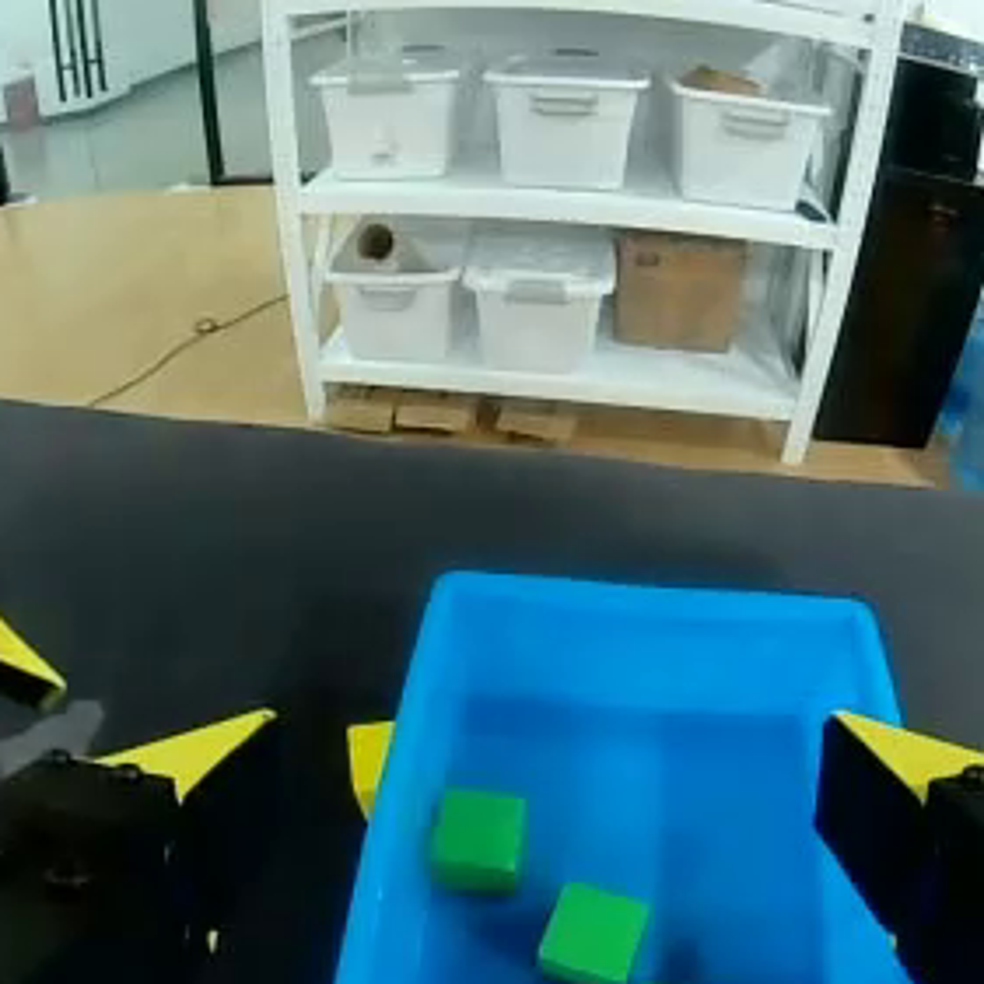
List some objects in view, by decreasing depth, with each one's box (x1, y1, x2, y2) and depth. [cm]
1. white metal shelf: [322, 305, 798, 420], 165.1 cm
2. white storage bin: [326, 221, 469, 364], 147.2 cm
3. white storage bin: [462, 224, 616, 375], 146.6 cm
4. white metal shelf: [298, 151, 837, 252], 133.2 cm
5. white storage bin: [308, 46, 466, 179], 129.5 cm
6. white storage bin: [669, 77, 830, 210], 126.0 cm
7. white storage bin: [483, 49, 648, 189], 124.2 cm
8. green cube: [427, 788, 525, 893], 22.7 cm

